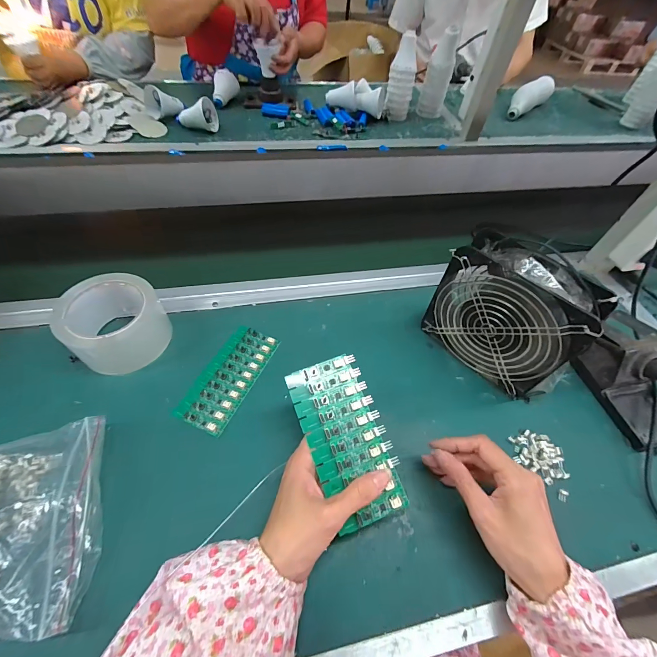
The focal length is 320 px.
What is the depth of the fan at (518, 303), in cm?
36.7
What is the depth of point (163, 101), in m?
0.725
